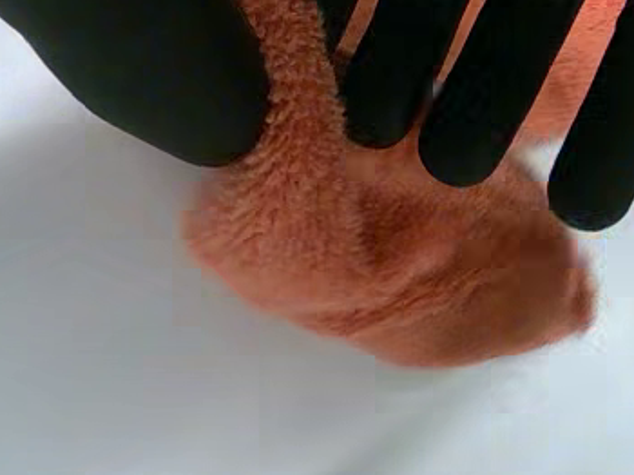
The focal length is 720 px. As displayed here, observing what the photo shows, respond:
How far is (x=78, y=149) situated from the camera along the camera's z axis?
0.175 metres

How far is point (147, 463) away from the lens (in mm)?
168

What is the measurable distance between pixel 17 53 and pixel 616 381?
0.191 m

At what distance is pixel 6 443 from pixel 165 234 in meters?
0.057

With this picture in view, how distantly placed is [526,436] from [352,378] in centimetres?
5.6

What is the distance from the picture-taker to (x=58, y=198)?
0.171m

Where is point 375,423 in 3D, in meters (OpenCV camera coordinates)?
(0.016, 0.048, 0.188)

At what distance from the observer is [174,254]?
0.585ft

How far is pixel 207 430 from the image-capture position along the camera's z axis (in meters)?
0.173

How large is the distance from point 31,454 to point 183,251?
0.055 m

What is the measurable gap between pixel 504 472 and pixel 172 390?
0.307 feet

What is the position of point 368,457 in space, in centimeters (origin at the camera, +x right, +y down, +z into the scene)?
(1.3, 5.6, 18.5)

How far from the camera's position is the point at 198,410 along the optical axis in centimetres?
17.4

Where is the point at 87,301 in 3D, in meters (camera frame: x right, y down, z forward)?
(-0.053, 0.015, 0.170)

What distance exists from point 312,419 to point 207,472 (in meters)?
0.028

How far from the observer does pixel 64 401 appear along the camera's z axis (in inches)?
6.48

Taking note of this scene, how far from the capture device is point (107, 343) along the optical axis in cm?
17.0

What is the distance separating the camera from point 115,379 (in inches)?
6.64
